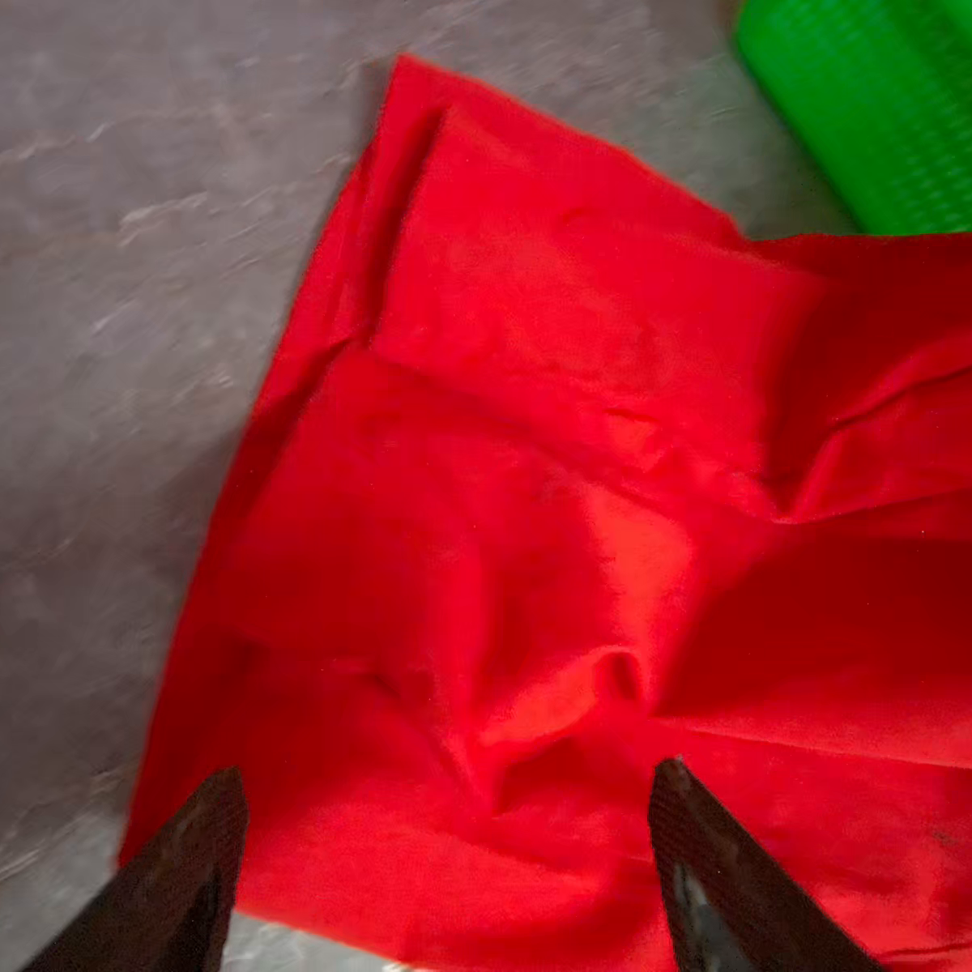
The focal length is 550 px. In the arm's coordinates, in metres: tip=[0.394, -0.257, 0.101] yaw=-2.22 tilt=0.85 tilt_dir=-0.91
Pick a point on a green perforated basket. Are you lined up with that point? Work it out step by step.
Green perforated basket: pixel (968, 112)
Where the gripper would land if lowered straight down: (372, 757)
Offset right in the image ≈ 0.271 m
Offset up in the image ≈ 0.265 m
Image right, in the arm's axes = (cos(yaw), sin(yaw)) = (cos(-2.22), sin(-2.22)) = (-0.605, -0.797)
Image up, in the arm's axes = (-sin(yaw), cos(yaw)) = (0.797, -0.605)
Move = offset right · image right + offset up · image up = 0.271 · (-0.605, -0.797) + 0.265 · (0.797, -0.605) = (0.047, -0.376) m
Target = tip + move = (0.394, -0.257) + (0.047, -0.376) = (0.441, -0.633) m
Distance to move = √(0.047² + (-0.376)²) = 0.379 m
Lined up (within 0.02 m)? 0.379 ≥ 0.02, so no
